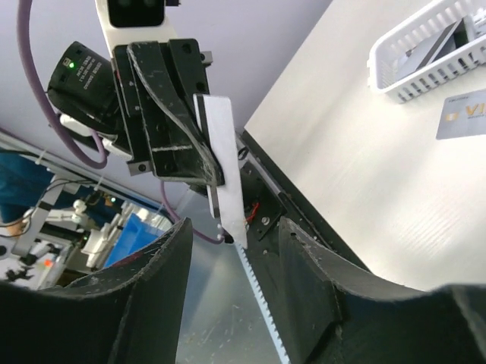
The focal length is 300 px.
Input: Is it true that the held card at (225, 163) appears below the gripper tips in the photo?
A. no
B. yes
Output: A.
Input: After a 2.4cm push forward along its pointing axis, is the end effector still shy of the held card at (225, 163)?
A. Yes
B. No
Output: A.
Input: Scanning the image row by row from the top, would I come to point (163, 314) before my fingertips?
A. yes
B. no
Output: B.
